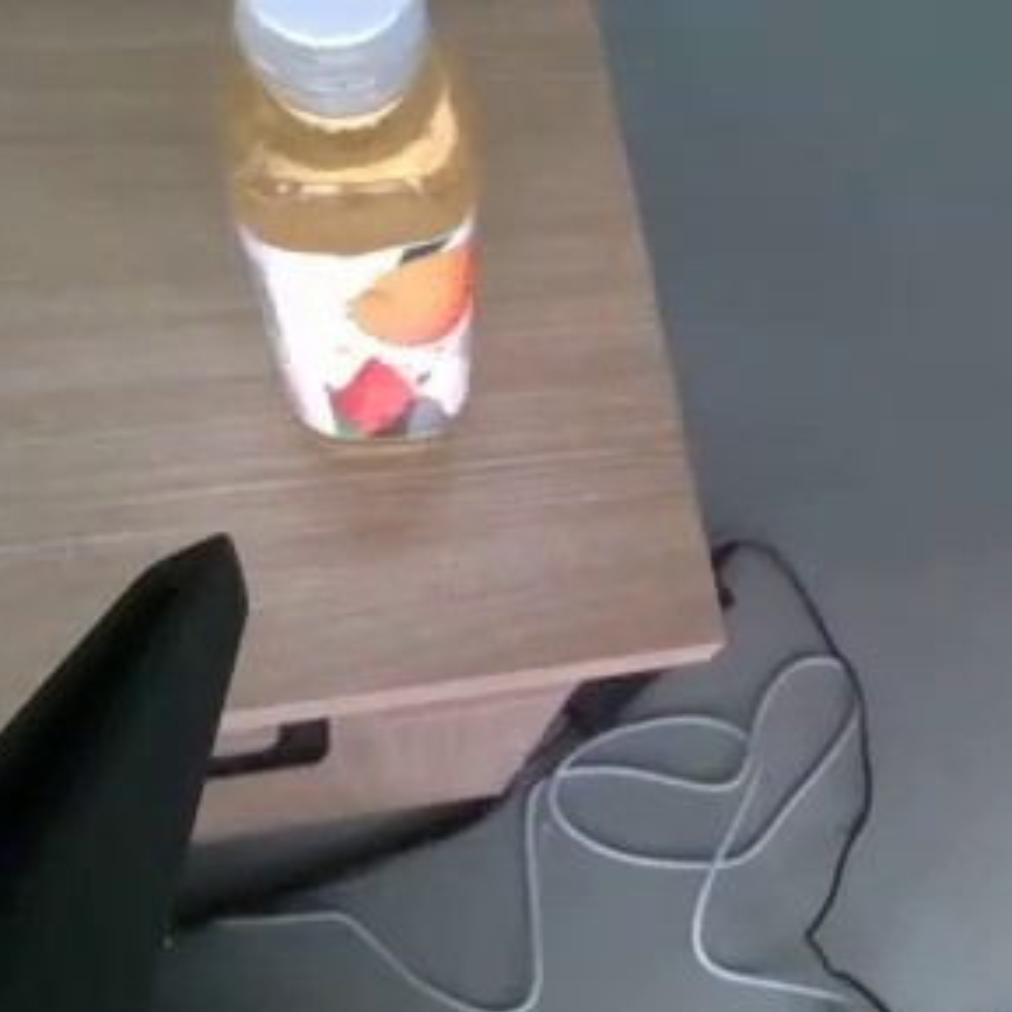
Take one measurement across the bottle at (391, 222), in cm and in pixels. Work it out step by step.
Actual size ≈ 5.7 cm
Edge pixels: (239, 222), (474, 222)
Size in pixels = 474 - 239 = 235 px
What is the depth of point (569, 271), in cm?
43.0
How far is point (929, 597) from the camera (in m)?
1.251
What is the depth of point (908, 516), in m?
1.269
